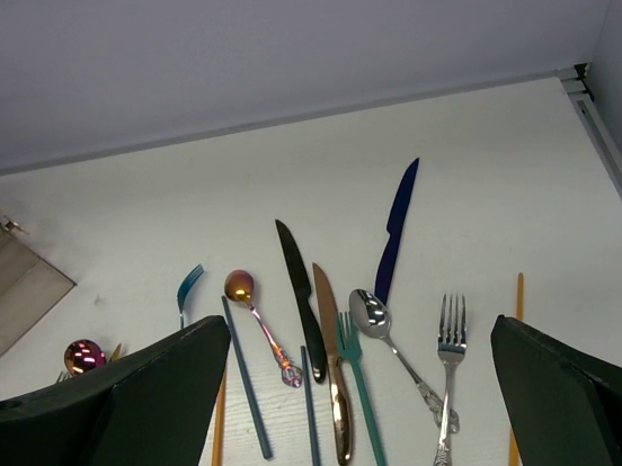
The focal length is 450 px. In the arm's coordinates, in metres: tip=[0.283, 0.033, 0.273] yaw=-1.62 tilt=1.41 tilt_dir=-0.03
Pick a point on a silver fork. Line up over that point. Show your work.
Silver fork: pixel (447, 402)
Where the gripper would land: (409, 455)
Error right in the image ≈ 0.037 m
Error up in the image ≈ 0.043 m
Image right, in the arm's axes = (cos(yaw), sin(yaw)) = (cos(-1.62), sin(-1.62)) = (-0.049, -0.999)
Image up, in the arm's axes = (-sin(yaw), cos(yaw)) = (0.999, -0.049)
Move = error right · image right + error up · image up = 0.037 · (-0.049, -0.999) + 0.043 · (0.999, -0.049) = (0.041, -0.039) m
Goal = tip + move = (0.283, 0.033) + (0.041, -0.039) = (0.324, -0.006) m
Length of the move = √(0.041² + (-0.039)²) = 0.057 m
Lined up before the move (within 0.02 m)? 0.057 ≥ 0.02, so no
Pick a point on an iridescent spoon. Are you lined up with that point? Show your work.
Iridescent spoon: pixel (239, 288)
Where the gripper would land: (409, 455)
Error right in the image ≈ -0.173 m
Error up in the image ≈ 0.171 m
Image right, in the arm's axes = (cos(yaw), sin(yaw)) = (cos(-1.62), sin(-1.62)) = (-0.049, -0.999)
Image up, in the arm's axes = (-sin(yaw), cos(yaw)) = (0.999, -0.049)
Move = error right · image right + error up · image up = -0.173 · (-0.049, -0.999) + 0.171 · (0.999, -0.049) = (0.179, 0.164) m
Goal = tip + move = (0.283, 0.033) + (0.179, 0.164) = (0.462, 0.197) m
Length of the move = √(0.179² + 0.164²) = 0.243 m
Lined up (within 0.02 m)? 0.243 ≥ 0.02, so no
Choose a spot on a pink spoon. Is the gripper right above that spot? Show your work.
Pink spoon: pixel (82, 356)
Where the gripper would land: (409, 455)
Error right in the image ≈ -0.330 m
Error up in the image ≈ 0.098 m
Image right, in the arm's axes = (cos(yaw), sin(yaw)) = (cos(-1.62), sin(-1.62)) = (-0.049, -0.999)
Image up, in the arm's axes = (-sin(yaw), cos(yaw)) = (0.999, -0.049)
Move = error right · image right + error up · image up = -0.330 · (-0.049, -0.999) + 0.098 · (0.999, -0.049) = (0.114, 0.325) m
Goal = tip + move = (0.283, 0.033) + (0.114, 0.325) = (0.397, 0.358) m
Length of the move = √(0.114² + 0.325²) = 0.344 m
Lined up (within 0.02 m)? 0.344 ≥ 0.02, so no
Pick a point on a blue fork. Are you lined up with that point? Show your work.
Blue fork: pixel (184, 289)
Where the gripper would land: (409, 455)
Error right in the image ≈ -0.242 m
Error up in the image ≈ 0.178 m
Image right, in the arm's axes = (cos(yaw), sin(yaw)) = (cos(-1.62), sin(-1.62)) = (-0.049, -0.999)
Image up, in the arm's axes = (-sin(yaw), cos(yaw)) = (0.999, -0.049)
Move = error right · image right + error up · image up = -0.242 · (-0.049, -0.999) + 0.178 · (0.999, -0.049) = (0.190, 0.233) m
Goal = tip + move = (0.283, 0.033) + (0.190, 0.233) = (0.473, 0.266) m
Length of the move = √(0.190² + 0.233²) = 0.301 m
Lined up (within 0.02 m)? 0.301 ≥ 0.02, so no
